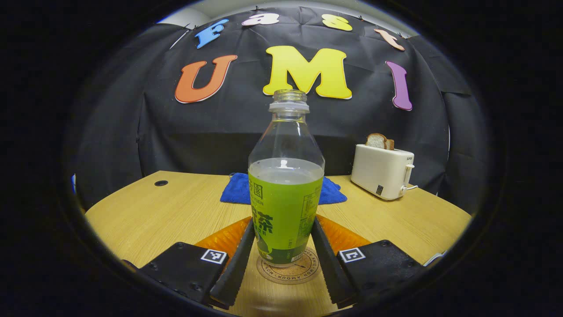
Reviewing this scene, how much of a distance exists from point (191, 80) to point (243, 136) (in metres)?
0.41

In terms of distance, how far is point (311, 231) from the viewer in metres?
0.12

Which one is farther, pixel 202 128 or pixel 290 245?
pixel 202 128

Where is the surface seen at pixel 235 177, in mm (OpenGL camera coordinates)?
(-149, -64, -436)

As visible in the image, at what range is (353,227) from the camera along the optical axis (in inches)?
8.31

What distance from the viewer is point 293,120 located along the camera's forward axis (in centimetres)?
9.8

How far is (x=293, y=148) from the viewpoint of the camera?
93 millimetres

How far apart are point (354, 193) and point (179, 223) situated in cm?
44.9

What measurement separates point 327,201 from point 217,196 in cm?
28.1

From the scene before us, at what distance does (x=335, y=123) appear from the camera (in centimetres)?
44.3

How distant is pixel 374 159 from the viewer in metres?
0.34

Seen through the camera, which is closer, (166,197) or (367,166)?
(166,197)

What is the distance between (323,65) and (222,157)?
0.56 meters

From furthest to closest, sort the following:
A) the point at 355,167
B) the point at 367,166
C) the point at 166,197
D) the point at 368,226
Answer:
the point at 355,167 → the point at 367,166 → the point at 166,197 → the point at 368,226

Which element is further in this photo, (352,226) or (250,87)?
(250,87)

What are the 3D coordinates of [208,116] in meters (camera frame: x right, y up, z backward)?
(-0.268, 0.184, -0.439)

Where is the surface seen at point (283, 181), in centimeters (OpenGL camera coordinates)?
(0.2, -1.5, -8.6)

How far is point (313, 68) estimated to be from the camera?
1.332ft

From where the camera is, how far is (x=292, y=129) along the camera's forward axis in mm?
96

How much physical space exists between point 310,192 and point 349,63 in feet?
2.06

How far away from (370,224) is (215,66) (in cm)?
79.0

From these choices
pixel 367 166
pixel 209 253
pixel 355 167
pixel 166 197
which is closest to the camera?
pixel 209 253

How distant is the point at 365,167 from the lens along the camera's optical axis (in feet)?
1.24
